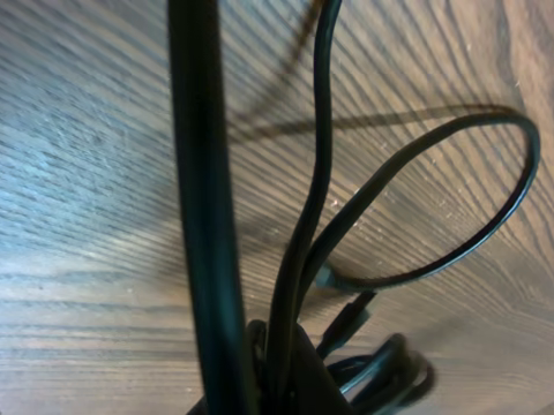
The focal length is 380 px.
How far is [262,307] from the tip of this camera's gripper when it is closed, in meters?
0.101

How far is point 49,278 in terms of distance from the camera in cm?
13.8

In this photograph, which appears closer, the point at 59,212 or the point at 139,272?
the point at 59,212

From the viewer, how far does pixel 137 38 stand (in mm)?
96

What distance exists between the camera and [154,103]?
108 mm

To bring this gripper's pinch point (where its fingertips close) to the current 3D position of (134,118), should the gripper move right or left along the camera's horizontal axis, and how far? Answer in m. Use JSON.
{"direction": "left", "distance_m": 0.041}

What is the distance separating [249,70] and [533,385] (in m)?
0.700

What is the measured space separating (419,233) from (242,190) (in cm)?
10.3

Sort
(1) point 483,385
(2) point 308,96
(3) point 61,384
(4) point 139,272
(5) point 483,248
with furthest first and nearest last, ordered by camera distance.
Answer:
(1) point 483,385 > (5) point 483,248 > (3) point 61,384 > (4) point 139,272 > (2) point 308,96

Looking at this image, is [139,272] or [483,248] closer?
[139,272]

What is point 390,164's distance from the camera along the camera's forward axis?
147 mm

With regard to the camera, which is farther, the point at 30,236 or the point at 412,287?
the point at 412,287

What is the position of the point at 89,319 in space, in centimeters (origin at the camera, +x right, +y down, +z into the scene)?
(-8.0, 4.8, 16.0)

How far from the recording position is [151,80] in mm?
103

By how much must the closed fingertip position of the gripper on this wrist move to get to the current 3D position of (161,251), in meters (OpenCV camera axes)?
(-0.045, -0.017, 0.051)

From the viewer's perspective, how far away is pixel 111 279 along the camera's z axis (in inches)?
5.83

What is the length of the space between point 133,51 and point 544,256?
0.956 feet

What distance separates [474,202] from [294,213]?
100 mm

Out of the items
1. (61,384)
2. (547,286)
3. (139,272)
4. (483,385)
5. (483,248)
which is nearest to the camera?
(139,272)

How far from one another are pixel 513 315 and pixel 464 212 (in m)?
0.194

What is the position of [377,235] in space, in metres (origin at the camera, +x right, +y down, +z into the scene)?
(0.049, 0.014, 0.183)

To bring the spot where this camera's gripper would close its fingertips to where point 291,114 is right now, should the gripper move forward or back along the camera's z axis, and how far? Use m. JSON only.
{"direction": "forward", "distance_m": 0.029}

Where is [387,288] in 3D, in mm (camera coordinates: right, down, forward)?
(65, 48, 221)

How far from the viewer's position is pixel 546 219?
0.746ft

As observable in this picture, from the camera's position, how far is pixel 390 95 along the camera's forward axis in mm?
131

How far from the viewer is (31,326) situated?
0.498 ft
